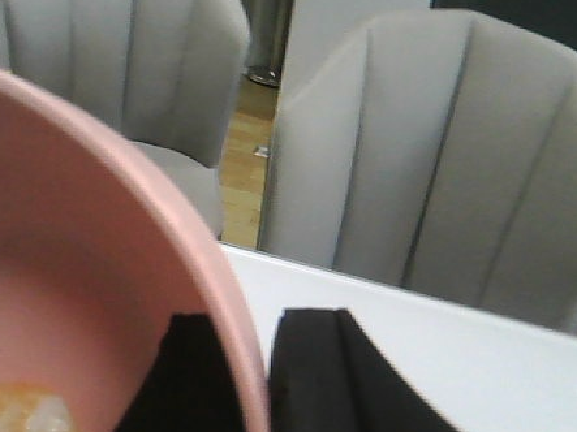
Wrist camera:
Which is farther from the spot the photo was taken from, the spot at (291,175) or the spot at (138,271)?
the spot at (291,175)
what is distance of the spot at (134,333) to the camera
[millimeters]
148mm
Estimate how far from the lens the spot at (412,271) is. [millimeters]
1046mm
